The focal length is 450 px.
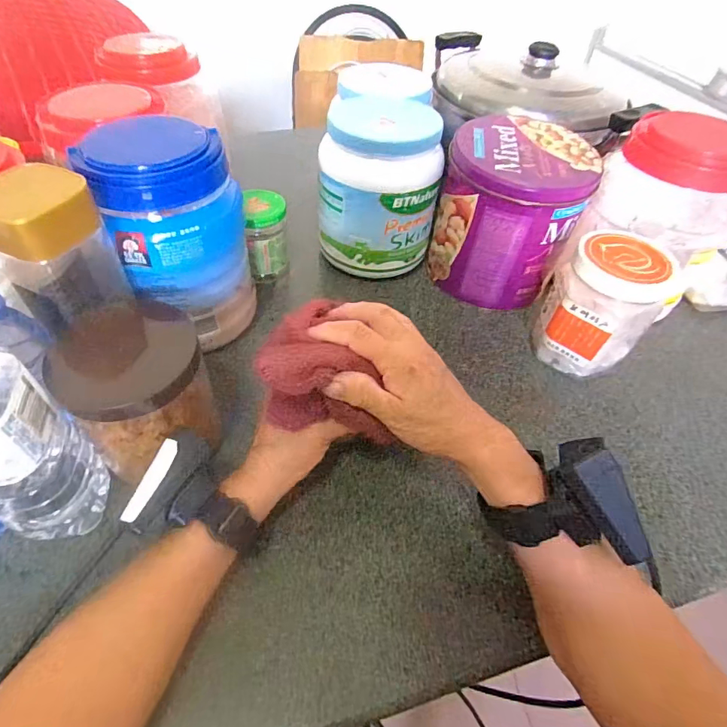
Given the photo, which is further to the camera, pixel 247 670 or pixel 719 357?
pixel 719 357

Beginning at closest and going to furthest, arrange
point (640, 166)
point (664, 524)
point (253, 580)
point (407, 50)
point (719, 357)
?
point (253, 580) → point (664, 524) → point (640, 166) → point (719, 357) → point (407, 50)

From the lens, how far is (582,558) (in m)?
0.282

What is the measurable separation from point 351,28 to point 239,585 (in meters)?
1.207

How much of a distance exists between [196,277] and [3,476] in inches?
8.04

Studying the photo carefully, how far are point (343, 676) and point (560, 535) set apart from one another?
167 mm

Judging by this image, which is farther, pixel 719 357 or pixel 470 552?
pixel 719 357

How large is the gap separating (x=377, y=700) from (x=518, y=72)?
67.4 centimetres

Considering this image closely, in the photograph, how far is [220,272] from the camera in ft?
1.327

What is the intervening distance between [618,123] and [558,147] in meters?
0.099

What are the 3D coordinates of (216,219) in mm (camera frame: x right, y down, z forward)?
(-129, -127, 379)

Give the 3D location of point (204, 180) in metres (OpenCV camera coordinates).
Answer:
(-0.135, -0.155, 0.365)

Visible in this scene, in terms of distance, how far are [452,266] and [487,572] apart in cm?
31.7

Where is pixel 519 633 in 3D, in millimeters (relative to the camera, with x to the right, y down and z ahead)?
(107, 186, 325)

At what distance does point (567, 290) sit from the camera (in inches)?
16.84

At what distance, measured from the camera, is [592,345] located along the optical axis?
43.4cm

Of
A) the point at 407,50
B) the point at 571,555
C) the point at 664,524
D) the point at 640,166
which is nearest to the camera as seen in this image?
the point at 571,555

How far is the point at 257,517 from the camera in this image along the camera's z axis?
0.313 m

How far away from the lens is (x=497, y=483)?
0.296 m

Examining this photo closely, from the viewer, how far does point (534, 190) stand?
1.409 ft

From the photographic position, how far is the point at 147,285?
37.0cm

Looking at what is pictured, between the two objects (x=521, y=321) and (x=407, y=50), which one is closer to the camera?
(x=521, y=321)

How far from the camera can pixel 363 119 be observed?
1.486 feet
